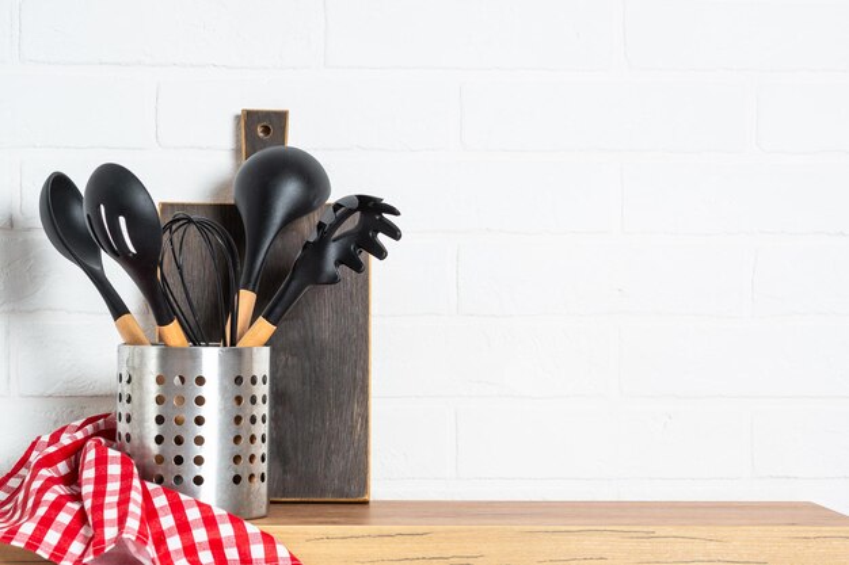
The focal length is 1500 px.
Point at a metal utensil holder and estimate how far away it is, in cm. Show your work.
Position in the image: (198, 422)
Edges: (140, 346), (267, 511)
Size in the image = sqrt((267 - 140)^2 + (511 - 346)^2) = 208 px
Real size: about 16.1 cm
Depth = focal length * real size / size in the image = 1500 * 16.1 / 208 = 116.1 cm
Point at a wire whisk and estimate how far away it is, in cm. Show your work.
Position in the image: (214, 271)
Edges: (189, 214), (214, 344)
Size in the image = sqrt((214 - 189)^2 + (344 - 214)^2) = 132 px
Real size: about 11.3 cm
Depth = focal length * real size / size in the image = 1500 * 11.3 / 132 = 128.4 cm
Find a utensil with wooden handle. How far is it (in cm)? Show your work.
Position in the image: (271, 209)
Edges: (233, 340), (293, 148)
Size in the image = sqrt((293 - 233)^2 + (340 - 148)^2) = 201 px
Real size: about 16.6 cm
Depth = focal length * real size / size in the image = 1500 * 16.6 / 201 = 123.9 cm
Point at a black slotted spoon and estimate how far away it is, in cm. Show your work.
Position in the image: (132, 237)
Edges: (101, 165), (176, 346)
Size in the image = sqrt((176 - 101)^2 + (346 - 165)^2) = 196 px
Real size: about 15.0 cm
Depth = focal length * real size / size in the image = 1500 * 15.0 / 196 = 114.8 cm
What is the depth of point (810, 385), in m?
1.326
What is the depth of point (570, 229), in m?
1.326
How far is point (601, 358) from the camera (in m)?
1.323
